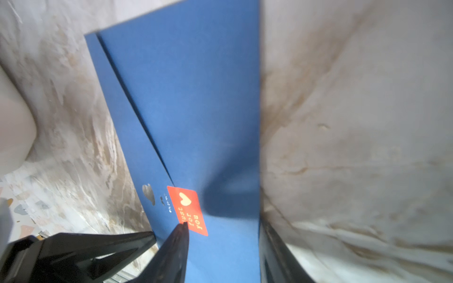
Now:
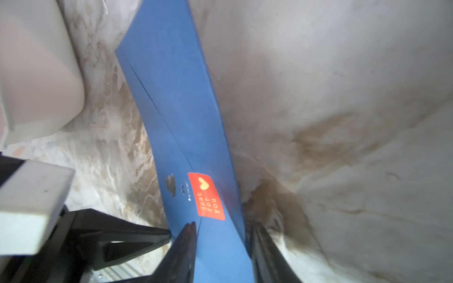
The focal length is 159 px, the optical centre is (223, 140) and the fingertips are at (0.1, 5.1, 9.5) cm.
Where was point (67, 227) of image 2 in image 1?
[34, 258]
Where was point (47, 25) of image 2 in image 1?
out of view
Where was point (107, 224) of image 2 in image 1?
[81, 243]
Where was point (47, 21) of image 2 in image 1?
out of view
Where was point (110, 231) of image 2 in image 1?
[84, 249]
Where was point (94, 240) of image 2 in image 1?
[70, 262]
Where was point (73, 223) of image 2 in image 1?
[41, 252]
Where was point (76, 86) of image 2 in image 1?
[22, 111]
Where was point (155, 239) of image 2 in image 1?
[138, 243]
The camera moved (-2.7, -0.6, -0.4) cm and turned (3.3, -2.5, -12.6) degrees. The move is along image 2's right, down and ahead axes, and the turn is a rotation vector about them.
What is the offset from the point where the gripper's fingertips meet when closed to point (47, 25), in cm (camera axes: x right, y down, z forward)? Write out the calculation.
Same point in image 1: out of view, so can't triangulate
Depth ≈ 16.0 cm
Right of the camera ≈ -17.8 cm
Down from the camera ≈ -10.8 cm
From the fingertips = (right, down, depth) − fingertips = (-17.8, -10.8, 16.0) − (0.1, 5.1, 9.5) = (-17.9, -15.9, 6.5) cm
Between the fingers? no
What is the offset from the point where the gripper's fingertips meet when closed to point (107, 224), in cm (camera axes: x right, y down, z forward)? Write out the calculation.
Same point in image 1: (81, 243)
Lens distortion: small
With the camera's turn undone = (81, 243) rotated by (-3.3, 2.5, 12.6) degrees = (69, 219)
Parallax in x = 69 − 107 = -38 px
Pixels from centre = 69 − 223 = -154 px
Depth = (focal length × move right − pixels from centre × move ahead) ÷ parallax = (159 × (-2.7) − (-154) × (-0.4)) ÷ (-38) = (-429.3 − 61.6) ÷ (-38) = -490.9 ÷ (-38) = 12.9 cm
Right of the camera ≈ -9.4 cm
Down from the camera ≈ 6.4 cm
From the fingertips = (right, down, depth) − fingertips = (-9.4, 6.4, 12.9) − (0.1, 5.1, 9.5) = (-9.5, 1.3, 3.4) cm
Between the fingers? no
